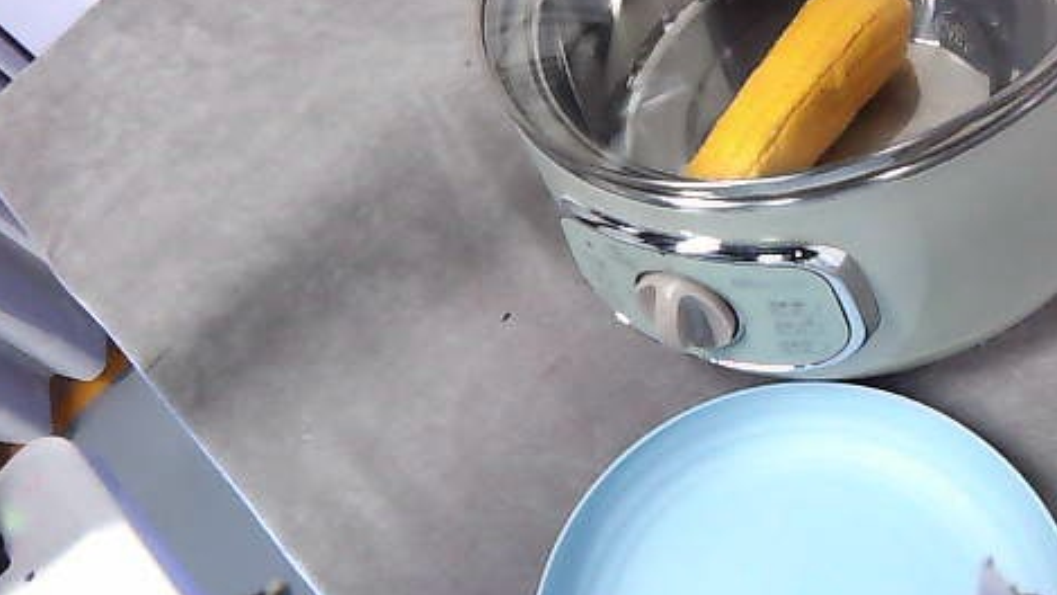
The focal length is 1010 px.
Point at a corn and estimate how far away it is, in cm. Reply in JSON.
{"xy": [844, 41], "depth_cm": 38.5}
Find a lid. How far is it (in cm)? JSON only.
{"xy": [618, 57], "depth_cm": 43.8}
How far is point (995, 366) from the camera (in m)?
0.403
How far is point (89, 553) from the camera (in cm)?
52.1
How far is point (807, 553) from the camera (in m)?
0.389
